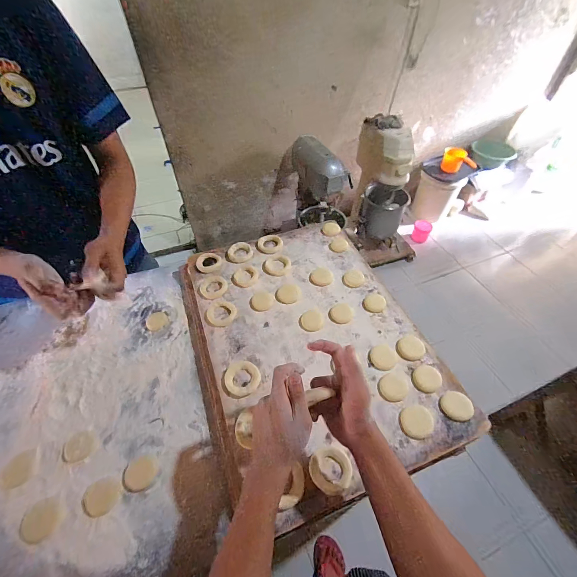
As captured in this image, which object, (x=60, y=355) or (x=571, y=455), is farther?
(x=571, y=455)

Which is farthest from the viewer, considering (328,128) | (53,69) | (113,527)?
(328,128)

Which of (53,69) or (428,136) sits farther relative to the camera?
(428,136)

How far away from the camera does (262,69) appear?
62.61 inches

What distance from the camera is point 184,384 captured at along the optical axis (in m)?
0.593

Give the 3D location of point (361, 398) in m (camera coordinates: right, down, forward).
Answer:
(0.092, 0.139, 0.376)

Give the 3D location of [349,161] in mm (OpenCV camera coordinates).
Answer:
(386, -805, 1930)

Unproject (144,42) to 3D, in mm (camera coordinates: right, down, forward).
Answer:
(-606, -1031, 1286)

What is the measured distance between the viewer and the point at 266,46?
1532 mm

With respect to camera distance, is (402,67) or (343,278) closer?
(343,278)

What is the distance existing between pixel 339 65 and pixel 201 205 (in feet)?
3.541

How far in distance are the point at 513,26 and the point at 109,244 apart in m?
2.349

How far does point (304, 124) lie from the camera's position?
1794 mm

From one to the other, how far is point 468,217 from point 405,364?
224.8 cm

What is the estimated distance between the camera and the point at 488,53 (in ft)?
5.706

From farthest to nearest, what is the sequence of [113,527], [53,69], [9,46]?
[53,69], [9,46], [113,527]

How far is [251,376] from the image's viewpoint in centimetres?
56.0

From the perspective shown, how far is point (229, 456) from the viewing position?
0.493 m

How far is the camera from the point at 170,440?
0.533m

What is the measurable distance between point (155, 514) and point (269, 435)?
267mm

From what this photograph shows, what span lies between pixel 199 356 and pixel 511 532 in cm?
157.7

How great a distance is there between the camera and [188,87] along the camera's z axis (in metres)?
1.485

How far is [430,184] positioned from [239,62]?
144.9 centimetres
